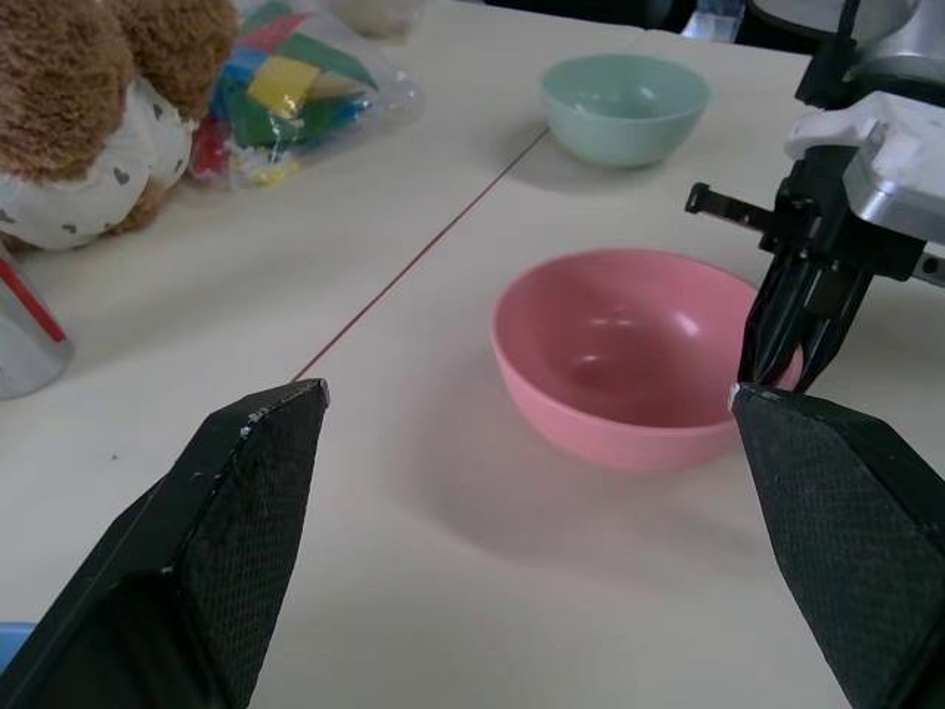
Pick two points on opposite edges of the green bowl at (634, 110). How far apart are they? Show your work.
Real size ≈ 11.1 cm
Endpoints: (545, 110), (705, 110)
Size in pixels = 705 − 545 = 160 px
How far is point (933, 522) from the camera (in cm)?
6.1
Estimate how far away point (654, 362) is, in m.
0.291
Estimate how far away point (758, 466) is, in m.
0.094
